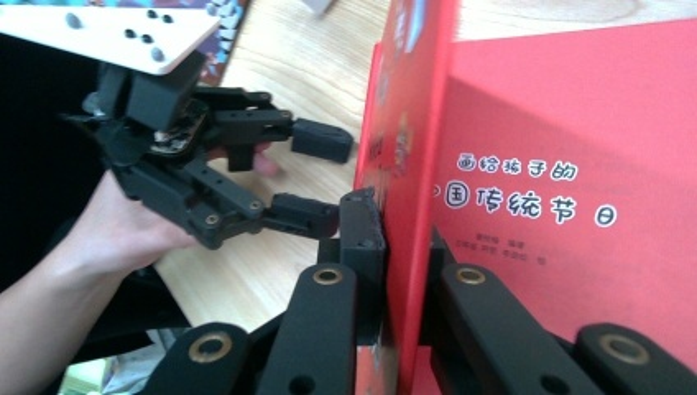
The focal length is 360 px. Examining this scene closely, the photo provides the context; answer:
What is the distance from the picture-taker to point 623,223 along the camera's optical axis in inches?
6.05

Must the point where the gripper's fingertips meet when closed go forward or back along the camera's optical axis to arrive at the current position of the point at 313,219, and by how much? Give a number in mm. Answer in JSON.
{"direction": "forward", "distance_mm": 75}

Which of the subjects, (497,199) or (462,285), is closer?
(462,285)

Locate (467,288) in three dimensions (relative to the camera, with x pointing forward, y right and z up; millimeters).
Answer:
(67, 23, -17)

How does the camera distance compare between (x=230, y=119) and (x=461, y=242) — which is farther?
(x=230, y=119)

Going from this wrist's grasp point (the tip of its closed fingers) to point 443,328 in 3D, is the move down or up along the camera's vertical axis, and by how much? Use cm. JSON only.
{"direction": "down", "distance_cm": 2.0}

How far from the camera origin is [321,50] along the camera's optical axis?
0.272 metres

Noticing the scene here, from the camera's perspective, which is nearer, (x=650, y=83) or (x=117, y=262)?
(x=650, y=83)

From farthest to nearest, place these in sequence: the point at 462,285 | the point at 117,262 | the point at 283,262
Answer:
the point at 283,262
the point at 117,262
the point at 462,285

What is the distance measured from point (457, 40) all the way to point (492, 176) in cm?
8.7

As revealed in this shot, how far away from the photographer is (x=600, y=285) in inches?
6.20

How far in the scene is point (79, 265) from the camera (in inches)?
8.60

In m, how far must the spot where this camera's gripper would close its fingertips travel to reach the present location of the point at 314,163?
0.159

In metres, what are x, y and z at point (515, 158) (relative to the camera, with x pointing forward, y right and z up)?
(0.180, 0.085, 0.019)

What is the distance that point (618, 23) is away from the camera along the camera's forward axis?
167mm

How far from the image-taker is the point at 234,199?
0.181 m

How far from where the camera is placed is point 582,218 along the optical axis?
0.164 meters

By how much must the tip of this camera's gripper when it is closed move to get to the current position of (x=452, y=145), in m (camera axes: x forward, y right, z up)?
(0.084, 0.049, 0.035)

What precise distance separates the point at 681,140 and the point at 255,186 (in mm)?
262

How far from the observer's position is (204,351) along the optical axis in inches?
2.09

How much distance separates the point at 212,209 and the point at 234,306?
0.498ft

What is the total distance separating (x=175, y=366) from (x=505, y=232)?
167 mm

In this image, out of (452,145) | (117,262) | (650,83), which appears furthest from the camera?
(117,262)

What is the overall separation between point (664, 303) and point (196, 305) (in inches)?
13.08

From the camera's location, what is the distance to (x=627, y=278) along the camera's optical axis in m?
0.151

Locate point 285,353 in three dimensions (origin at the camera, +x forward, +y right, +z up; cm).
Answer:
(5.0, -0.9, -2.2)

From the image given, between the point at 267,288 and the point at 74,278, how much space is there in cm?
12.4
